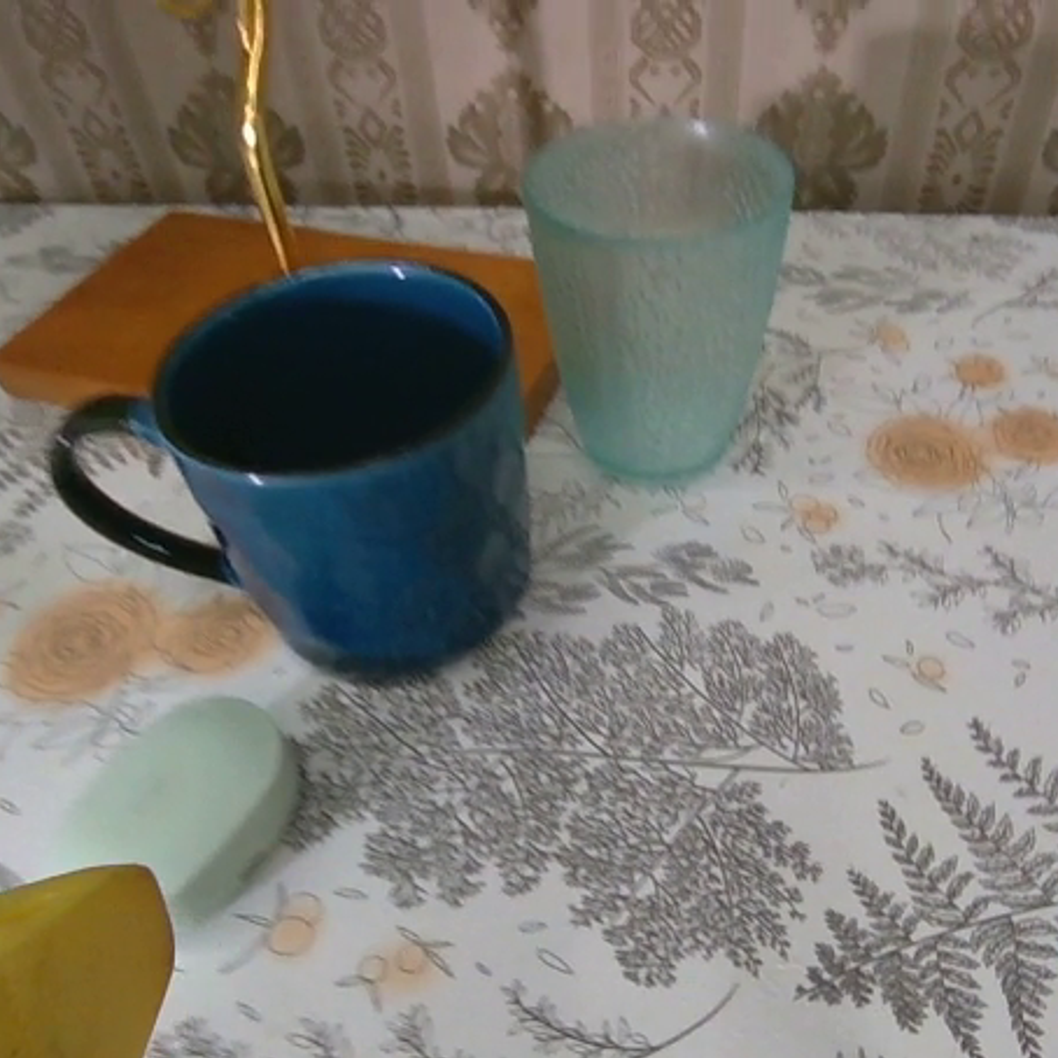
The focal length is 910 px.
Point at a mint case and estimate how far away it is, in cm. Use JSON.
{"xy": [187, 805], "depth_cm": 20.9}
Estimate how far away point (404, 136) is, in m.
0.44
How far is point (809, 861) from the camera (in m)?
0.22
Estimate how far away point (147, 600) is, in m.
0.28
